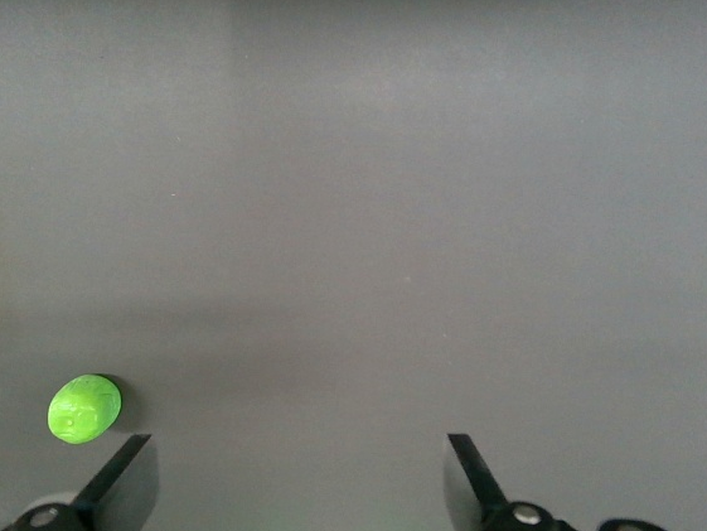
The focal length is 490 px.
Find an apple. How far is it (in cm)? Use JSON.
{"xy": [83, 408], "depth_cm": 56.4}
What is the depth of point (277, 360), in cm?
61.3
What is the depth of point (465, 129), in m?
0.546
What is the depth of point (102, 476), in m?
0.126
